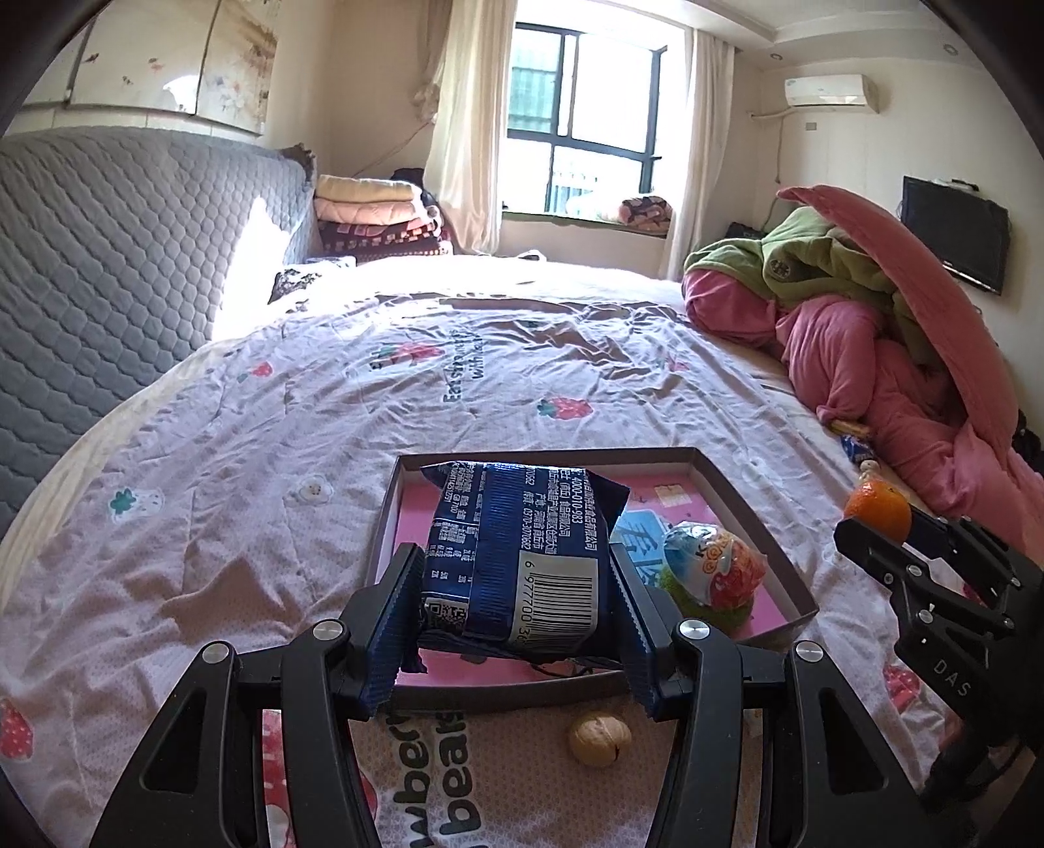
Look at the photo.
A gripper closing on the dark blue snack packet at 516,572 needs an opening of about 1.9 inches.
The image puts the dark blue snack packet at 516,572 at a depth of 3.8 inches.
